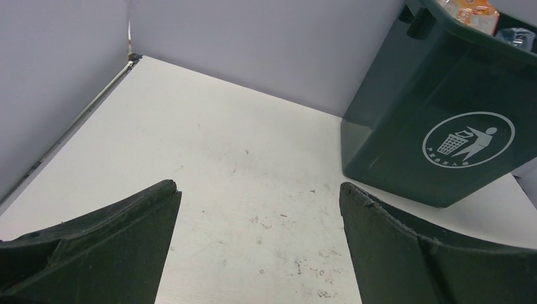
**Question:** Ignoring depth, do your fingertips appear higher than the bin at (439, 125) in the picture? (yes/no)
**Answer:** No.

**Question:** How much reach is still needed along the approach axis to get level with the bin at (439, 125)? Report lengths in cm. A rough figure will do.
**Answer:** Close to 24 centimeters.

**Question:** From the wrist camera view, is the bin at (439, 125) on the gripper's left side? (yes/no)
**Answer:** No.

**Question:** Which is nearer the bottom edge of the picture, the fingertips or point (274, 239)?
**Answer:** Point (274, 239) is nearer the bottom of the picture than the fingertips.

